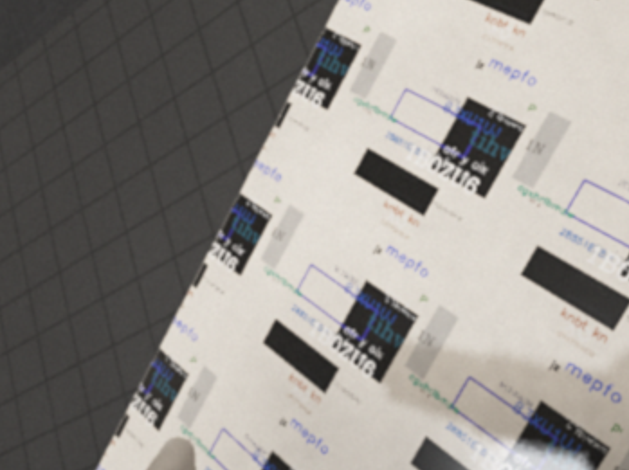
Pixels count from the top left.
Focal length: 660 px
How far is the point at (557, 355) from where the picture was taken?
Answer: About 6.1 in
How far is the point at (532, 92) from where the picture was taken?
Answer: About 6.6 in
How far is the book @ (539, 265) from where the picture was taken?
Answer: About 6.3 in
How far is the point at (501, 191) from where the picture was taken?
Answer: About 6.6 in
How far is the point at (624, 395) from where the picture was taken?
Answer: About 5.7 in
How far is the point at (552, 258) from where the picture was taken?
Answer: About 6.2 in
